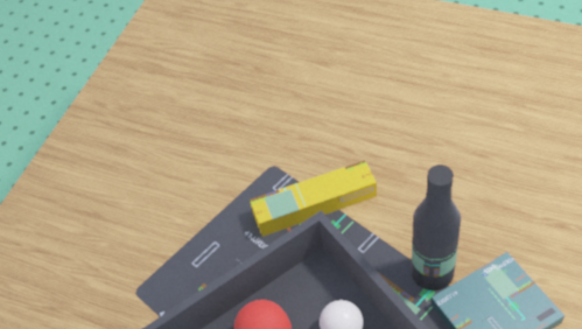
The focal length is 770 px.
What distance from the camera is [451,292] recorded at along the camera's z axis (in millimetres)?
1025

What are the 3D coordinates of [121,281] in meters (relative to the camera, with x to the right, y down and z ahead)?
(-0.248, 0.172, 1.122)

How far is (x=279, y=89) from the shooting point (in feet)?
4.31

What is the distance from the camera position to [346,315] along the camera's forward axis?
985mm

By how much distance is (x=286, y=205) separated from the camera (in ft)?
3.69

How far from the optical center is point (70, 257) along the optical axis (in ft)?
3.80

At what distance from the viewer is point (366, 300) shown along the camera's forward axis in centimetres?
105.5

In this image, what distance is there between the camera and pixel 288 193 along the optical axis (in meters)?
1.14

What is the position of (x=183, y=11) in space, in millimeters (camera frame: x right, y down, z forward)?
(-201, -287, 1462)

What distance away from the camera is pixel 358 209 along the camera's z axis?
1.15 m

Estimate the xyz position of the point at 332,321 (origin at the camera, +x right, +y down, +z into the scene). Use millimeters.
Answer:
(54, 203, 985)

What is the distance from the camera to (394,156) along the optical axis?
1.20 meters
